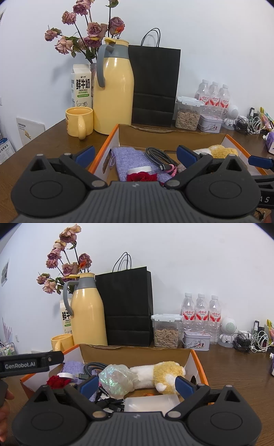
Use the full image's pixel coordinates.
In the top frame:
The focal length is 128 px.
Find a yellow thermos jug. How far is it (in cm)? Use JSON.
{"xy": [113, 89], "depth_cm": 37.8}
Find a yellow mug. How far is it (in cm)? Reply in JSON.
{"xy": [79, 122], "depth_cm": 33.5}
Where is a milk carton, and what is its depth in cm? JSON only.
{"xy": [81, 84], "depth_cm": 46.0}
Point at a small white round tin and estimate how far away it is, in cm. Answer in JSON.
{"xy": [139, 169], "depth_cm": 18.6}
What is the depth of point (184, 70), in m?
0.57
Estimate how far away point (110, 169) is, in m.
0.25
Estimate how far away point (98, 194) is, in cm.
4.9
